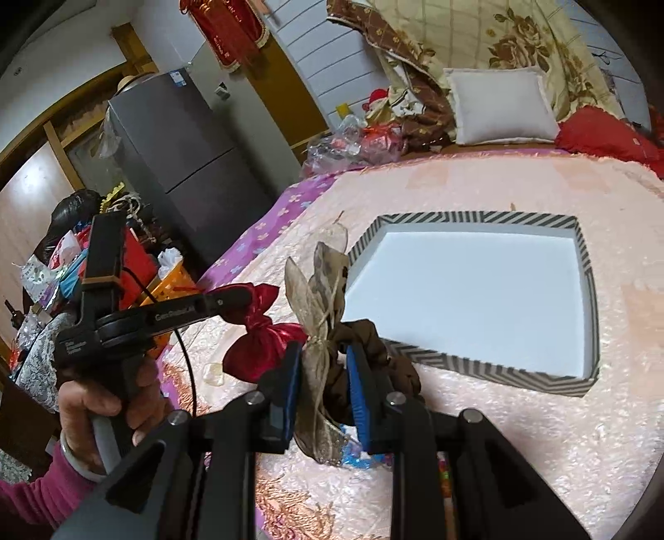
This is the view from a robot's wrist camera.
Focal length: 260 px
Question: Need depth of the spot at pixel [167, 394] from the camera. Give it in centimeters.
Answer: It's 38.7 cm away.

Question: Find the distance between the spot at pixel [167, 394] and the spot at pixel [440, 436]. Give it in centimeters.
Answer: About 49.0 cm, straight-line.

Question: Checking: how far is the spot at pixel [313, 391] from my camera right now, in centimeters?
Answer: I'd estimate 10.6 cm.

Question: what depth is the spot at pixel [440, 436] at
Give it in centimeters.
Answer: It's 6.2 cm away.

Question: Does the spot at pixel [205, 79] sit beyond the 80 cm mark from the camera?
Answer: yes

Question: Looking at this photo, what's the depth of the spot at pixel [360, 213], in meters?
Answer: Roughly 0.551 m from the viewpoint.

